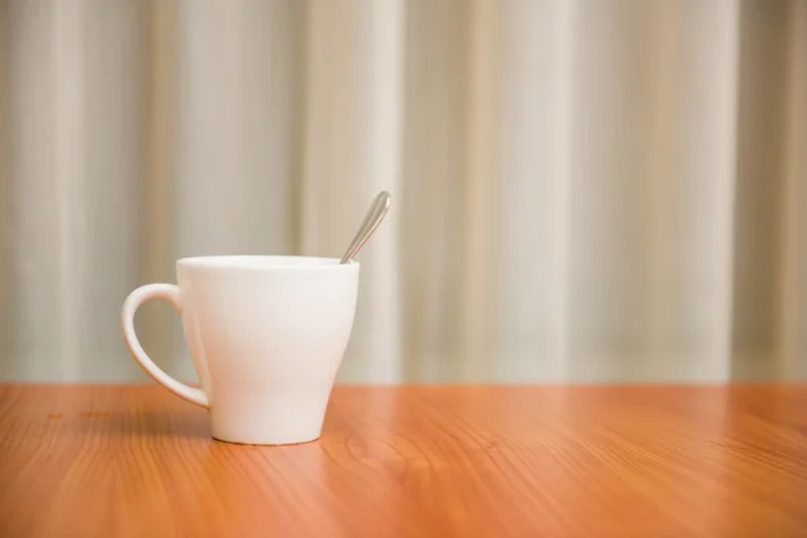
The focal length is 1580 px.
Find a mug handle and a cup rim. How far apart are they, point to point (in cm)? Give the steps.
Mug handle: pixel (140, 353), depth ≈ 77.1 cm
Cup rim: pixel (265, 262), depth ≈ 80.2 cm
Difference in the image plane ≈ 7.3 cm
Depth difference = 80.2 - 77.1 = 3.1 cm
Total distance = sqrt(difference in the image plane^2 + depth difference^2) = sqrt(7.3^2 + 3.1^2) = 7.9 cm
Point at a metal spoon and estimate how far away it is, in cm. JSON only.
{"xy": [369, 225], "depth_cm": 80.6}
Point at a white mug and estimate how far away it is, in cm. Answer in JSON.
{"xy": [258, 339], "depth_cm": 73.5}
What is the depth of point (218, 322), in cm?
73.7
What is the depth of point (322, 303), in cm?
74.1
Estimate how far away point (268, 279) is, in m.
0.729
